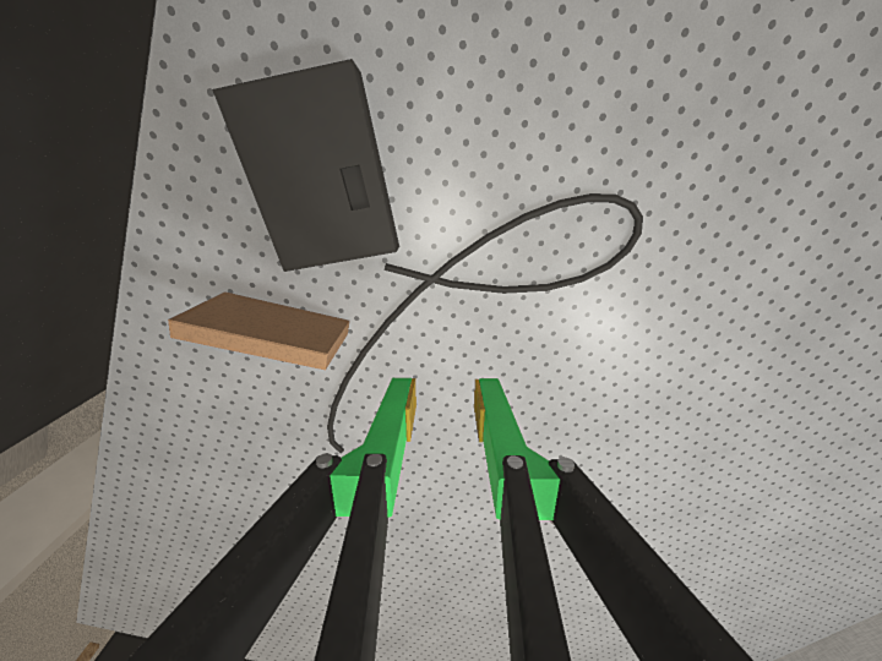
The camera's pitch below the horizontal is 65 degrees.
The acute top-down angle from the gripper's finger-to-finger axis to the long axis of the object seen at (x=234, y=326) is 14 degrees.
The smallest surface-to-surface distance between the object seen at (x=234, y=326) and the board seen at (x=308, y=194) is 3.2 cm.
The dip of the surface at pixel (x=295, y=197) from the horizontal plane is 0 degrees.
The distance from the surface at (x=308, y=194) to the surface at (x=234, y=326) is 9.0 cm.
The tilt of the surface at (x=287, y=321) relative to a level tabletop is 90 degrees.
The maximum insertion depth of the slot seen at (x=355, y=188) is 0.4 cm.
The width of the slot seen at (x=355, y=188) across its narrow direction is 1.1 cm.
